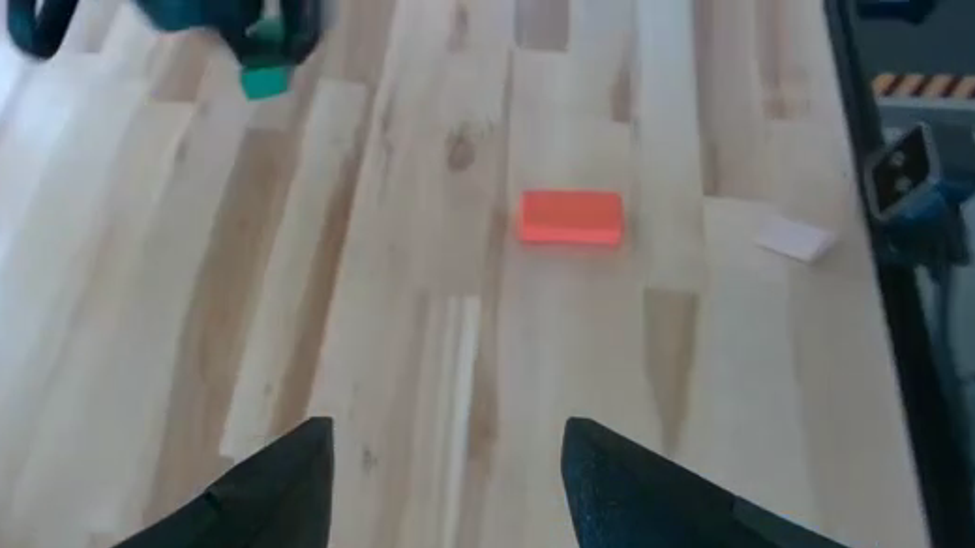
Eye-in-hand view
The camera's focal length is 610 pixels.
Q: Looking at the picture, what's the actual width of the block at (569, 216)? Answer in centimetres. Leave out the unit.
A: 3.2
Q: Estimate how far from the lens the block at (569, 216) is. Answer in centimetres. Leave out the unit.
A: 36.5
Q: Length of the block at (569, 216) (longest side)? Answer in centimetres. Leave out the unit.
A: 6.1
